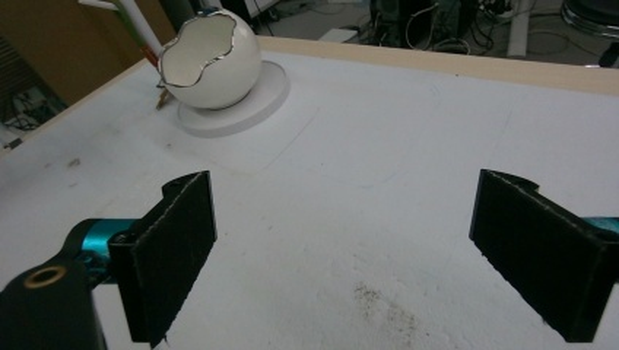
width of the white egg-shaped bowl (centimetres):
12.5
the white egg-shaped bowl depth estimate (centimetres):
37.4
